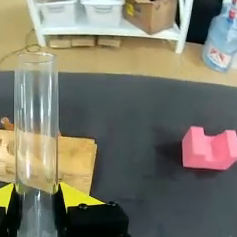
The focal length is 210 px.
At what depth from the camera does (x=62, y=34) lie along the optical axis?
1.593m

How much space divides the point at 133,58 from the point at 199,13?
27.80 inches

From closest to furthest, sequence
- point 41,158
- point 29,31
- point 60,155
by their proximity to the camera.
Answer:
point 41,158
point 60,155
point 29,31

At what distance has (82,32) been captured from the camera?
149.8 centimetres

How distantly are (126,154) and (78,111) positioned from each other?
0.101 meters

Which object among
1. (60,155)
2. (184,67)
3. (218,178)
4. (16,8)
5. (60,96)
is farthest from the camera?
(16,8)

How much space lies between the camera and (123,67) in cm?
151.5

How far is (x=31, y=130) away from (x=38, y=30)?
165.4 centimetres

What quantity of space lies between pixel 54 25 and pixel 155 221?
1.573m

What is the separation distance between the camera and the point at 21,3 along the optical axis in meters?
2.116

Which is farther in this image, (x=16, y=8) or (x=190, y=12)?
(x=16, y=8)

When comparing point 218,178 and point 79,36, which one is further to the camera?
point 79,36

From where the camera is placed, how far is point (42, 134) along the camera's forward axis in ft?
0.319

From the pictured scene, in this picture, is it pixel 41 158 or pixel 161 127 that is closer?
pixel 41 158

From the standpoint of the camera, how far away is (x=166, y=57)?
1614 millimetres

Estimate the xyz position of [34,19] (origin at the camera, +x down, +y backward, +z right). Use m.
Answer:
(-0.763, -1.392, -0.595)

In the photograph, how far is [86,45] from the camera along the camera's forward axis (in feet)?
5.248

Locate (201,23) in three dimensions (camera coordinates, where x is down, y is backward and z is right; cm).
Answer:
(-75.5, -158.2, 76.8)

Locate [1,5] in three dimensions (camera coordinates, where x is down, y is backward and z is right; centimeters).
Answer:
(-146.1, -209.7, -137.3)

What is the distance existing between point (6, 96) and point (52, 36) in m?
1.468

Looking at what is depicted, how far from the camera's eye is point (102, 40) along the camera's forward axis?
1.592 m

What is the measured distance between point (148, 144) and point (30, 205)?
23.2cm

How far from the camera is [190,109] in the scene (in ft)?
1.143
